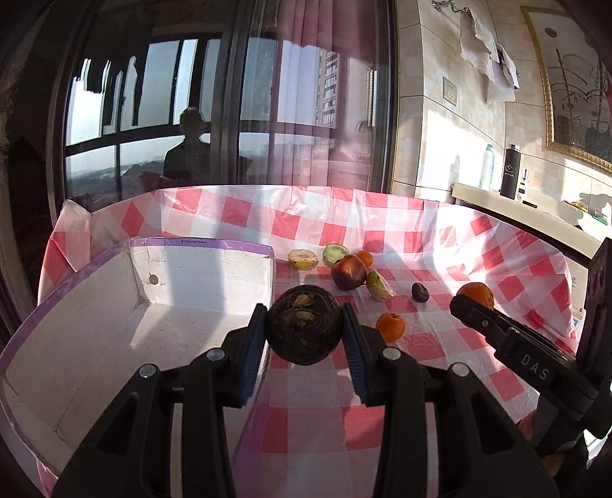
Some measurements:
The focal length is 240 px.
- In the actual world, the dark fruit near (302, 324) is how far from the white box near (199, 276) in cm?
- 27.2 cm
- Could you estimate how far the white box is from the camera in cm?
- 32.7 cm
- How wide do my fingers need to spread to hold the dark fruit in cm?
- 4.0 cm
